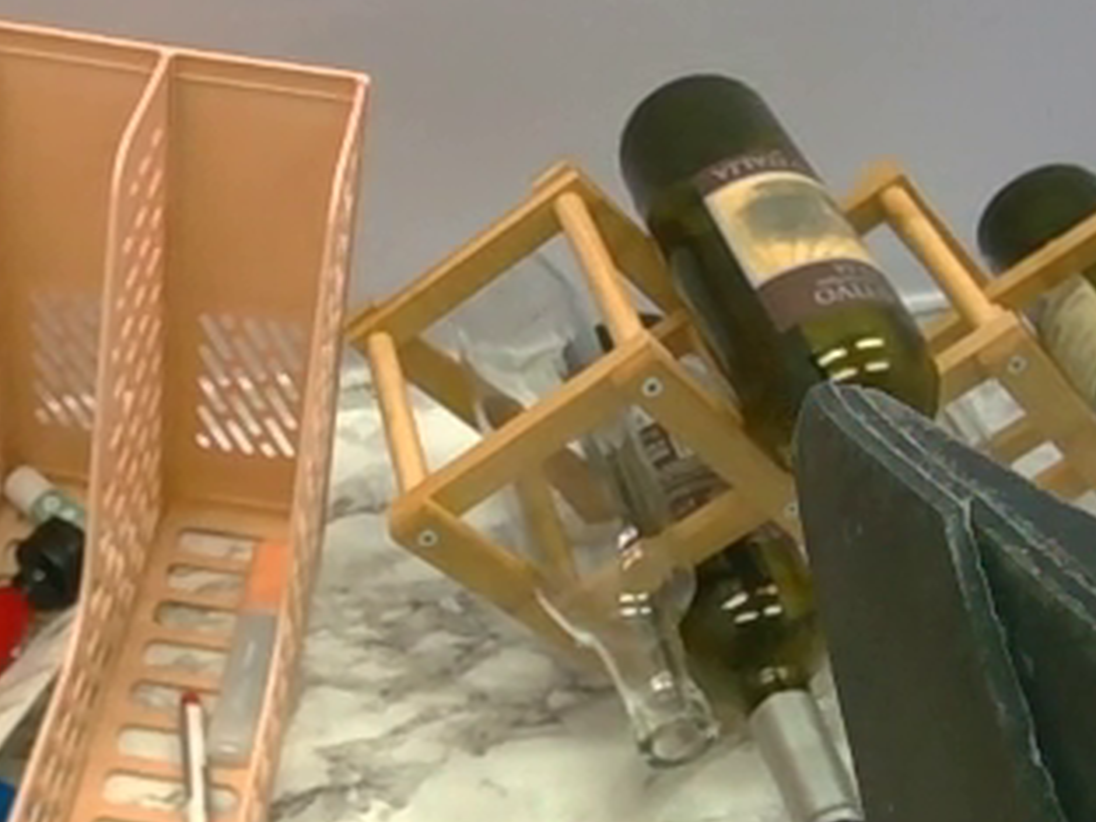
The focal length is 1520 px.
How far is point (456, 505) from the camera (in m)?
0.582
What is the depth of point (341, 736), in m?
0.684
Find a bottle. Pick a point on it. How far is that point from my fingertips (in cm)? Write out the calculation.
Where the fingertips would meet: at (358, 420), depth ≈ 14.9 cm
Bottle: at (796, 306), depth ≈ 56.3 cm
Forward = object depth − fingertip depth = 56.3 − 14.9 = 41.4 cm
Right of the fingertips ≈ 14.2 cm
Down from the fingertips ≈ 1.0 cm
Total distance = √(forward² + right² + down²) = √(41.4² + 14.2² + 1.0²) = 43.8 cm
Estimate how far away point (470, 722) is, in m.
0.696
